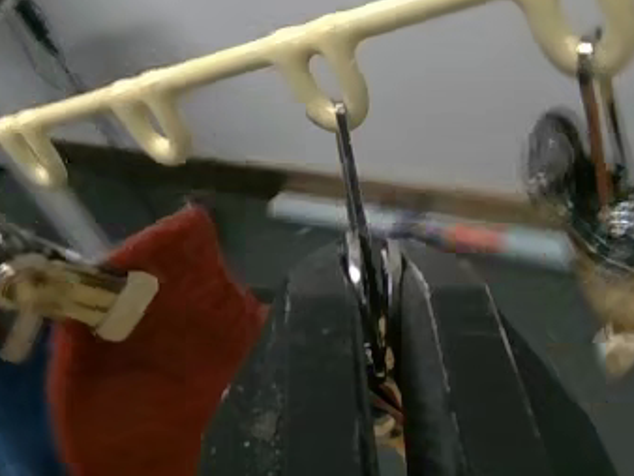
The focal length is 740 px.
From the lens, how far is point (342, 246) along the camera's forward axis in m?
0.097

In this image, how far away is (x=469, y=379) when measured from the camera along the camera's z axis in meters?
0.072

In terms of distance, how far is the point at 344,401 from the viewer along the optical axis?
68mm

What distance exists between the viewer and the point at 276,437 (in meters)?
0.065

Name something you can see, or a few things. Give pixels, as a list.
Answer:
- metal clip [349, 193]

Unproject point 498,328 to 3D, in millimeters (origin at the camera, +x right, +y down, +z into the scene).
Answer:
(19, 10, 79)

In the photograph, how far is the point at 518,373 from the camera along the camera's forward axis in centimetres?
7.3

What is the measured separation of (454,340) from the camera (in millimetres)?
76

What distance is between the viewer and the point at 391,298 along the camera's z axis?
9.2cm

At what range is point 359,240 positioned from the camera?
0.324ft
